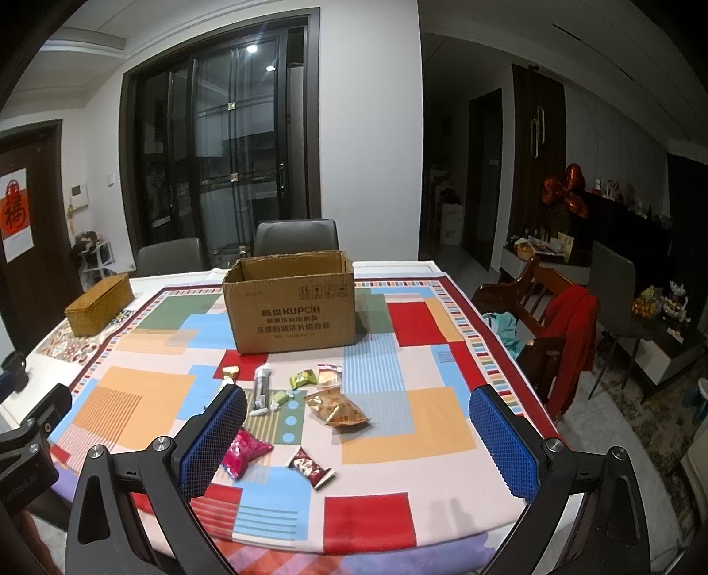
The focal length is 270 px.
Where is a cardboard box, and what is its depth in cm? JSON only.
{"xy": [293, 302], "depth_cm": 46.0}
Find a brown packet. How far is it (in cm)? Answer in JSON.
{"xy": [330, 404], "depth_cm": 35.3}
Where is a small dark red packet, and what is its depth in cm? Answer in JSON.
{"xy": [315, 474], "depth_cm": 27.8}
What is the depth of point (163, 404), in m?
0.36
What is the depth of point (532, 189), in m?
2.08
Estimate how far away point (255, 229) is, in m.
1.71
